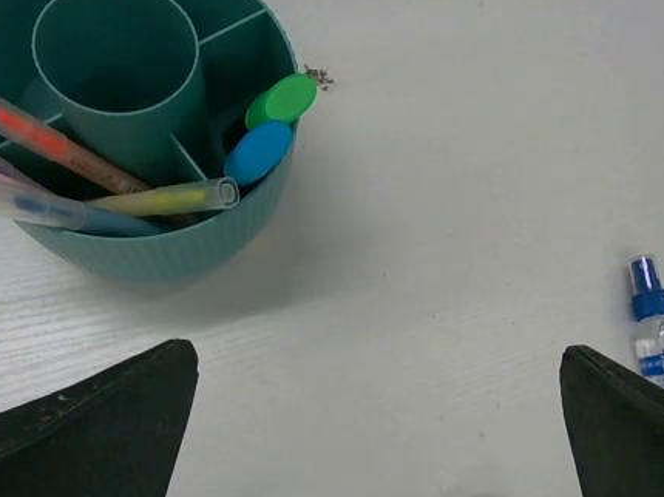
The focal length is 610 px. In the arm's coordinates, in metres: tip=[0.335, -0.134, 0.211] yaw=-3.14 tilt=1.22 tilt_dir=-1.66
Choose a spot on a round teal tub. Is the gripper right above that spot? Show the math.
Round teal tub: at (2, 14)
Going straight down, the gripper lands at: (297, 426)
Gap right in the picture ~ -0.152 m
Gap up in the picture ~ 0.168 m
Picture right, in the arm's axes = (cos(yaw), sin(yaw)) = (cos(-3.14), sin(-3.14)) = (-1.000, -0.002)
Picture up, in the arm's axes = (-sin(yaw), cos(yaw)) = (0.002, -1.000)
Move = gap right * picture right + gap up * picture up = -0.152 * (-1.000, -0.002) + 0.168 * (0.002, -1.000) = (0.152, -0.168) m
Goal = tip + move = (0.335, -0.134) + (0.152, -0.168) = (0.487, -0.302) m
Length of the move = sqrt(0.152**2 + (-0.168)**2) = 0.227 m
Lined up (within 0.02 m)? 0.227 >= 0.02, so no
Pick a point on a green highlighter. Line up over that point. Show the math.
Green highlighter: at (281, 101)
Going straight down, the gripper lands at: (297, 426)
Gap right in the picture ~ -0.026 m
Gap up in the picture ~ 0.123 m
Picture right, in the arm's axes = (cos(yaw), sin(yaw)) = (cos(-3.14), sin(-3.14)) = (-1.000, -0.002)
Picture up, in the arm's axes = (-sin(yaw), cos(yaw)) = (0.002, -1.000)
Move = gap right * picture right + gap up * picture up = -0.026 * (-1.000, -0.002) + 0.123 * (0.002, -1.000) = (0.026, -0.123) m
Goal = tip + move = (0.335, -0.134) + (0.026, -0.123) = (0.361, -0.257) m
Length of the move = sqrt(0.026**2 + (-0.123)**2) = 0.126 m
Lined up before moving (within 0.02 m)? 0.126 >= 0.02, so no
